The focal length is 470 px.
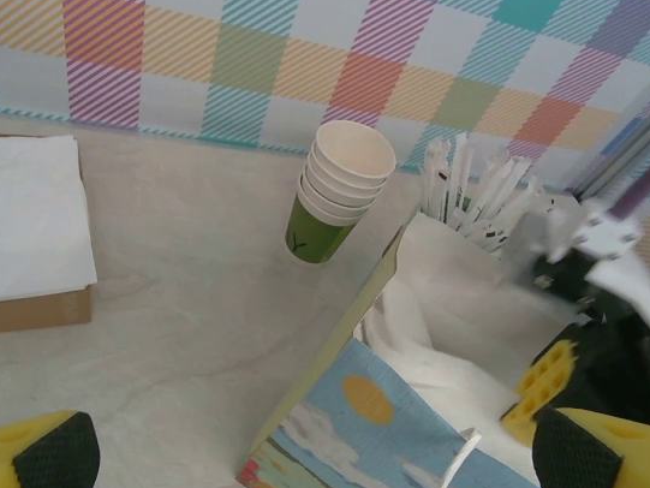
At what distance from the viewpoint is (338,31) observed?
2.041 feet

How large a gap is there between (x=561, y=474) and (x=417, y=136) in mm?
747

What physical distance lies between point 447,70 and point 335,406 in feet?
1.937

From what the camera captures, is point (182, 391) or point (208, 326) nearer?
point (182, 391)

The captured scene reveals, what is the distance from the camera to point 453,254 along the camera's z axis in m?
0.300

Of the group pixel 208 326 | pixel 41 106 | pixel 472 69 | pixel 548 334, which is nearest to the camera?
pixel 548 334

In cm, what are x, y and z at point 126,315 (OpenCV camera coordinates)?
(-20.2, 7.3, 47.2)

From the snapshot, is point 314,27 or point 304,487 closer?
point 304,487

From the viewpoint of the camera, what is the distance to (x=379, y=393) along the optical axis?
226mm

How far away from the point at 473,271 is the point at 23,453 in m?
0.271

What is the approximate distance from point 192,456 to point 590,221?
0.370 meters

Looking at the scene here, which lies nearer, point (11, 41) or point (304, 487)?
point (304, 487)

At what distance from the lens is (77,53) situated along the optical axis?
1.877 feet

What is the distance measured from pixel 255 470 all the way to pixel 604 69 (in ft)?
2.562

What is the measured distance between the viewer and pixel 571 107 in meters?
0.811

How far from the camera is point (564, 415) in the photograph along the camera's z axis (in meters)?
0.086

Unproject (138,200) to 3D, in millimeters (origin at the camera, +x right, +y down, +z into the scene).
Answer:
(-228, -54, 571)

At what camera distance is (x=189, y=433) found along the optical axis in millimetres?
421

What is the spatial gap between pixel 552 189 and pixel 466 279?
0.769 metres

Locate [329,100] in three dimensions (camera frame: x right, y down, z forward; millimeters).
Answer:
(7, -211, 701)

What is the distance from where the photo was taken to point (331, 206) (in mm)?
499

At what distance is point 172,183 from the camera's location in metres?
0.607

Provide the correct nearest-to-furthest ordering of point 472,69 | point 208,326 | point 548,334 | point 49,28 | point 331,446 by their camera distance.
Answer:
point 331,446 < point 548,334 < point 208,326 < point 49,28 < point 472,69
